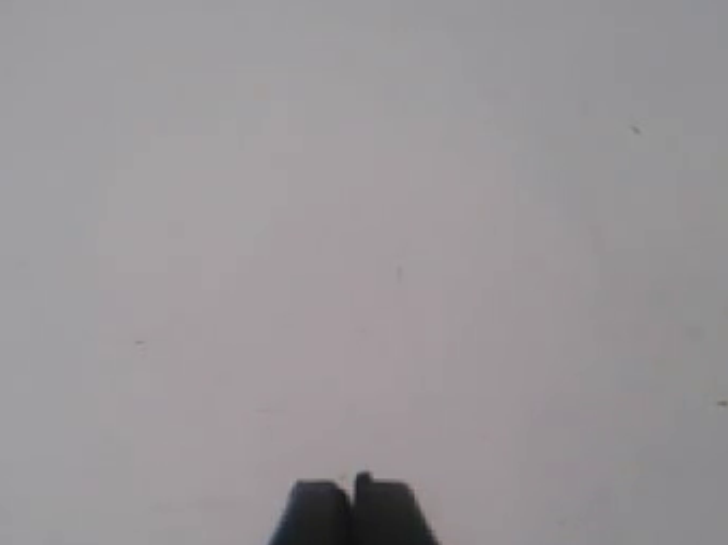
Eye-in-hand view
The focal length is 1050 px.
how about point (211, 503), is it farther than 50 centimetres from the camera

No

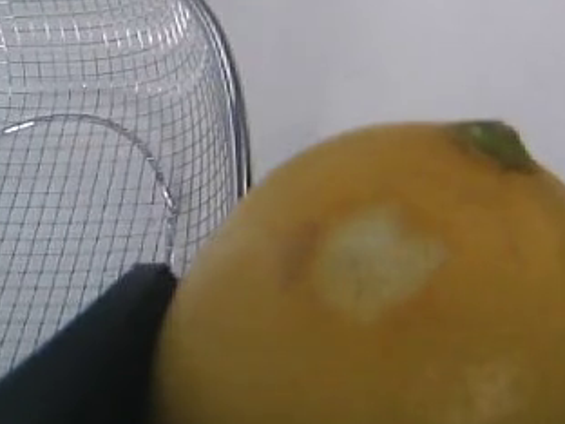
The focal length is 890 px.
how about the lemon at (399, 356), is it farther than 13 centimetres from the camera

No

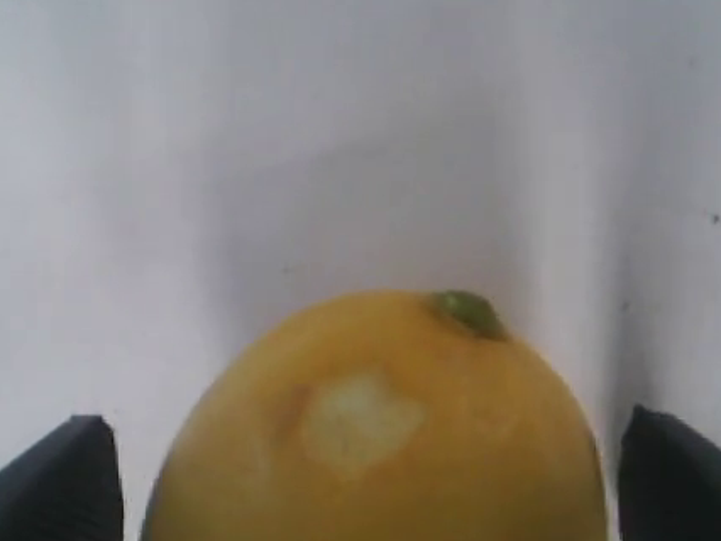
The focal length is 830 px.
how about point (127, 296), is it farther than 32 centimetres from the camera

No

